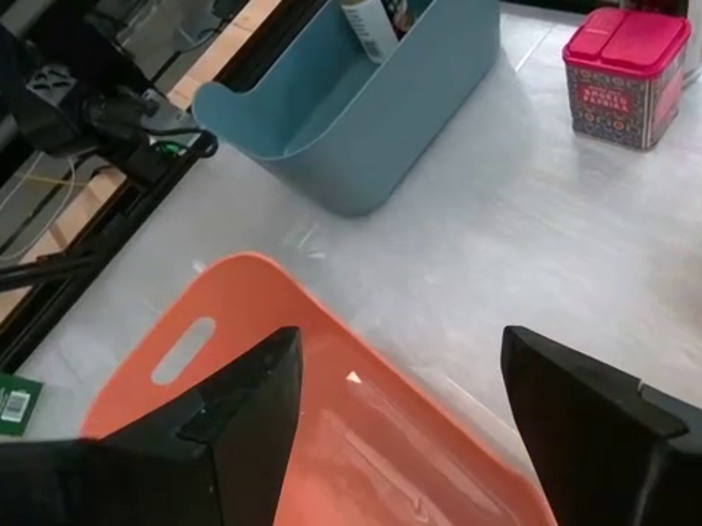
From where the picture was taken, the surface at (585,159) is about 14 inches away.
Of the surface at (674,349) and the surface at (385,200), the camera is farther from the surface at (385,200).
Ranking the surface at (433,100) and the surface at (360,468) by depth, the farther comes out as the surface at (433,100).
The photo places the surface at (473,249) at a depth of 15 inches.
